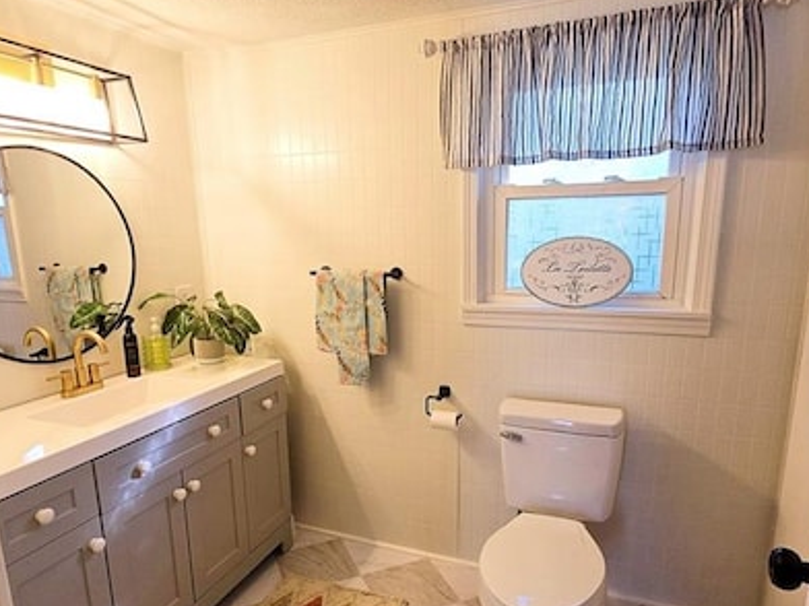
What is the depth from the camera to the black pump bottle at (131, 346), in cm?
206.6
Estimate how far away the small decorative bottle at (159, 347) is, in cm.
217.8
